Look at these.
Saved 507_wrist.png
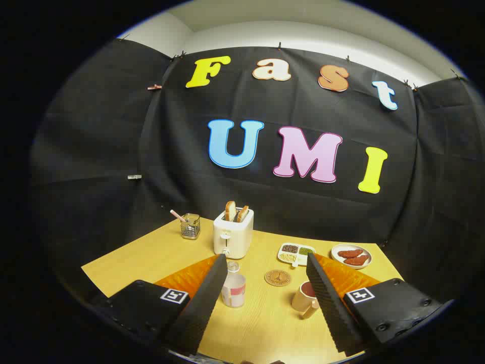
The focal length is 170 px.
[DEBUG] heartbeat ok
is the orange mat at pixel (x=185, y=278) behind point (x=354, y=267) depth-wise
no
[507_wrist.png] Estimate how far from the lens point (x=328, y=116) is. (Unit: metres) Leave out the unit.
0.753
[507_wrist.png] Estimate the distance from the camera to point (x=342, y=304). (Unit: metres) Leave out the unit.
0.050
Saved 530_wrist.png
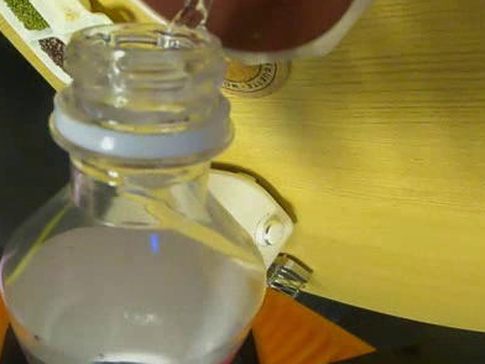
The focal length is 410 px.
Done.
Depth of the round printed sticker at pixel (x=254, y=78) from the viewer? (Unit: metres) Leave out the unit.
0.278
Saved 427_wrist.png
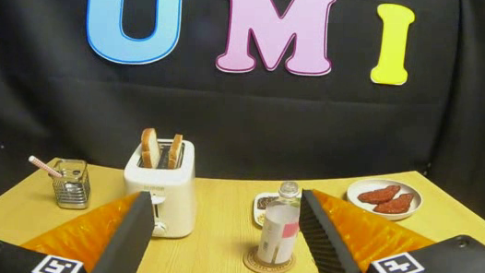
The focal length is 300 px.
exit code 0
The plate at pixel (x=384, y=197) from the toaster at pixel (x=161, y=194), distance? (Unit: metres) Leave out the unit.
0.528
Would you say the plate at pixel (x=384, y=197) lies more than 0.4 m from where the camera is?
yes
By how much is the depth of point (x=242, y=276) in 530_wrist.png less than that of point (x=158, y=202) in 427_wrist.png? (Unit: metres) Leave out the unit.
0.387
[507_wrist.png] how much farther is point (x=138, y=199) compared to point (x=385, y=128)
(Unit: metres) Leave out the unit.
0.310
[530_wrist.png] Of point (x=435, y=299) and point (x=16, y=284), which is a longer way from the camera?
point (x=435, y=299)
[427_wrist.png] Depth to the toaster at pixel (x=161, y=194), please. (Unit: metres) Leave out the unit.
0.486
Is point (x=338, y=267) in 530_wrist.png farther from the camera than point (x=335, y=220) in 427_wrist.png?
yes
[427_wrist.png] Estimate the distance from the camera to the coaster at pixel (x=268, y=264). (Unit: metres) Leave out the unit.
0.480
